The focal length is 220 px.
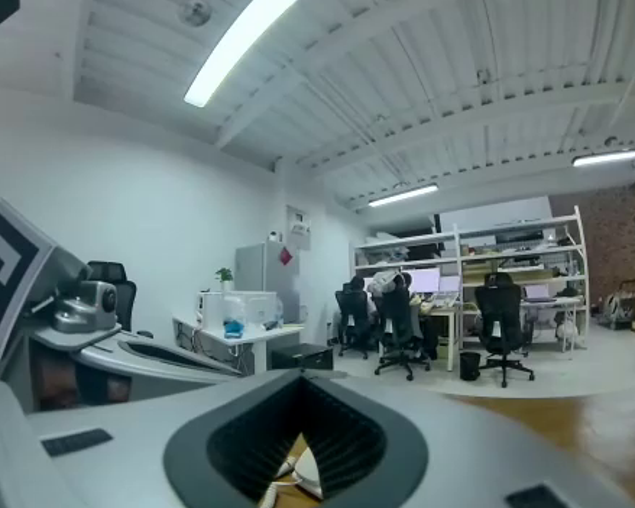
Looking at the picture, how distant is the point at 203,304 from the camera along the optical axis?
1303mm

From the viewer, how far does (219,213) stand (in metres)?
2.308

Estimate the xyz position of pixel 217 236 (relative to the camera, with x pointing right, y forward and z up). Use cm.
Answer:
(-110.1, 226.0, 19.9)

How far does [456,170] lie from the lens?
10.723ft

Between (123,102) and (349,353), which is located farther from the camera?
(349,353)

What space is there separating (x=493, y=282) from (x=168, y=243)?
3.204m

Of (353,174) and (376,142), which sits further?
(353,174)

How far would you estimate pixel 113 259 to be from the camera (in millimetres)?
1443

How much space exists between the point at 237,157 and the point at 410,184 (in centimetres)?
304.1

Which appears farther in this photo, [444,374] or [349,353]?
[349,353]

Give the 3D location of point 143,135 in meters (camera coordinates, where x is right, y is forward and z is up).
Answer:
(-1.768, 1.714, 1.260)

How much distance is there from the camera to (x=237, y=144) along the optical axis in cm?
263.0

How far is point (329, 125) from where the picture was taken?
2396 millimetres

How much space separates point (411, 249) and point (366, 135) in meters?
3.413

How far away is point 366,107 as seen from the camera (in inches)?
82.48

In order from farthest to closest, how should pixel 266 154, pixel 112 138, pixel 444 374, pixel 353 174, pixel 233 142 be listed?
pixel 353 174, pixel 266 154, pixel 233 142, pixel 444 374, pixel 112 138

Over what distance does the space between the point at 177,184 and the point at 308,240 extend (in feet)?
6.025

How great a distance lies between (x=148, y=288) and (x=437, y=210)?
455.9 cm

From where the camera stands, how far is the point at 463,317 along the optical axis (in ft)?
10.184

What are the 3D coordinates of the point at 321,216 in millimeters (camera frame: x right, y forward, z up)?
(71, 3422, 596)

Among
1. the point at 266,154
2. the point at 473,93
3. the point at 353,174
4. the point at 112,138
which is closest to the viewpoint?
the point at 112,138

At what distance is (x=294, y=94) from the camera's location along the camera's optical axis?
191.9cm

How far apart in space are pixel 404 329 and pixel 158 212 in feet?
9.151
